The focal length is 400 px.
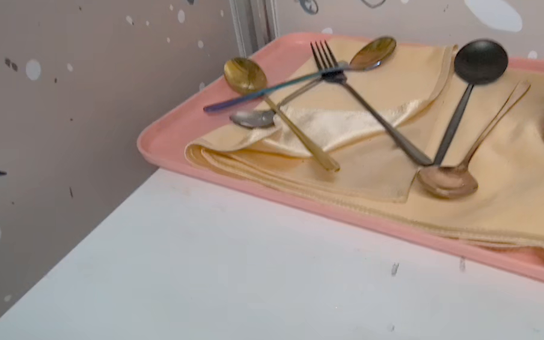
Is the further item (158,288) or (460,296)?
(158,288)

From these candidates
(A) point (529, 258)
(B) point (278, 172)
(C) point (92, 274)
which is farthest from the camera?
(B) point (278, 172)

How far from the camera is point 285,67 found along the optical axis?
1.481 feet

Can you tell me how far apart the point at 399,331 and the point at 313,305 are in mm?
49

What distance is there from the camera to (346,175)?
29.1 centimetres

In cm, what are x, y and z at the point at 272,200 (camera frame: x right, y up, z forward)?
(0.3, -2.1, 29.1)

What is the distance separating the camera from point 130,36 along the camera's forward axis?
15.17 inches

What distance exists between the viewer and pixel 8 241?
31.1 cm

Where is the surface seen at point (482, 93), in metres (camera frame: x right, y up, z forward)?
(0.197, 0.067, 0.356)

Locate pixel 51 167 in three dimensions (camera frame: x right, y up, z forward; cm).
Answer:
(-15.8, -0.1, 33.3)

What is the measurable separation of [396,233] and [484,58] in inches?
9.10

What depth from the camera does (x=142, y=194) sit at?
1.060 feet

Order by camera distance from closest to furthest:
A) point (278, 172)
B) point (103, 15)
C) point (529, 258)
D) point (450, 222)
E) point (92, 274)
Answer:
point (529, 258), point (450, 222), point (92, 274), point (278, 172), point (103, 15)

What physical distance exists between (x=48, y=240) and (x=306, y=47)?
1.035 feet

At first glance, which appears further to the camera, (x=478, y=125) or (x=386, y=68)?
(x=386, y=68)

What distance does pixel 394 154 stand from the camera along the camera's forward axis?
0.304 m

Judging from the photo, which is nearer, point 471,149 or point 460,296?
point 460,296

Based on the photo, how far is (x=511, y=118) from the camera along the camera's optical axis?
31.5cm

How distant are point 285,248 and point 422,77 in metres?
0.238

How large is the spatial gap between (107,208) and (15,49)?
0.130m

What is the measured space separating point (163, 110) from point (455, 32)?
1.051ft

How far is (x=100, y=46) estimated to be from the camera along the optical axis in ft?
1.187

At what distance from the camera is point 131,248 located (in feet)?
0.913
